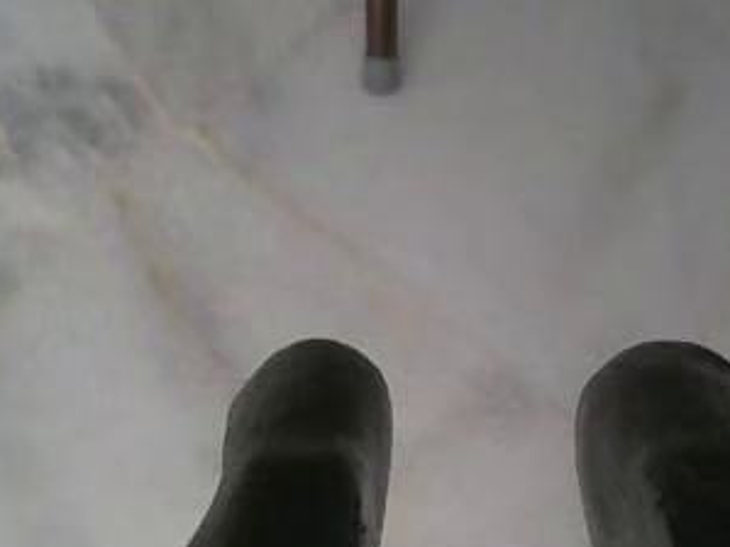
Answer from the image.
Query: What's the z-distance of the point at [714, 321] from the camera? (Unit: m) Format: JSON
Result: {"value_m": 0.613}
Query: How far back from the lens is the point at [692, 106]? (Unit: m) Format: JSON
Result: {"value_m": 0.630}
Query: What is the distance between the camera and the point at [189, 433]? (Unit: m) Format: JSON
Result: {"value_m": 0.689}
